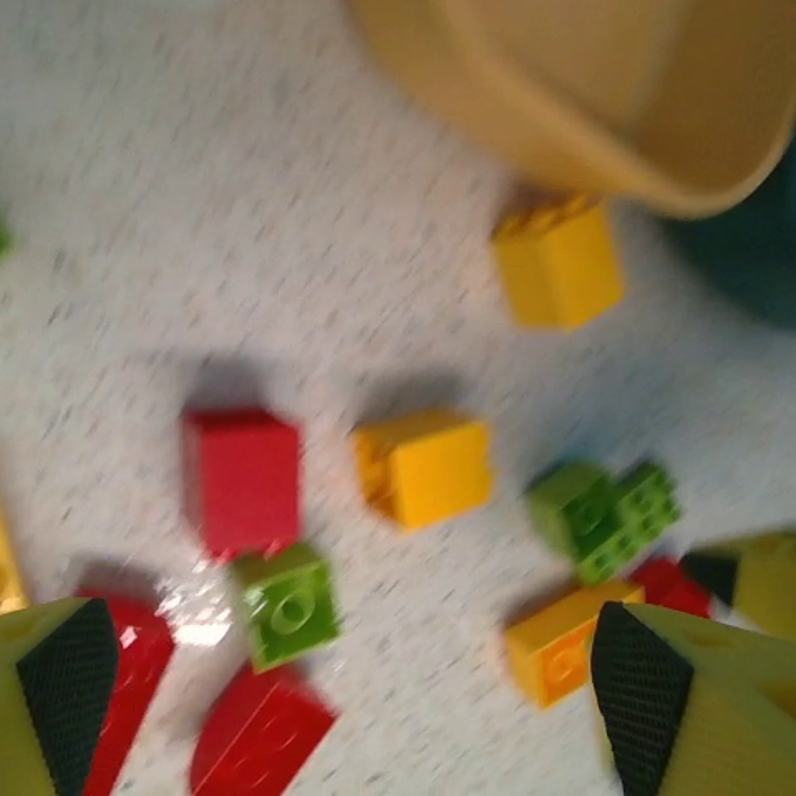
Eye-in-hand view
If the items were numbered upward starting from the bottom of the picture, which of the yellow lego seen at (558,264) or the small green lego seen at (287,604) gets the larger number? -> the yellow lego
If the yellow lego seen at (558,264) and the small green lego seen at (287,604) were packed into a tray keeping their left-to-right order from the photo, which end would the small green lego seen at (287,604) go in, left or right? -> left
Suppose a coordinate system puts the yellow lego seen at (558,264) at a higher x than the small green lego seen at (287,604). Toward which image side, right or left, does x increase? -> right
